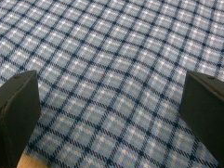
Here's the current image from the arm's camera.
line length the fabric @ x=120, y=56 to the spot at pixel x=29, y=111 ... 3.8 inches
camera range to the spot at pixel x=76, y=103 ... 5.7 inches
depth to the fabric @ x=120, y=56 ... 6.4 inches
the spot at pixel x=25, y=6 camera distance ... 7.0 inches
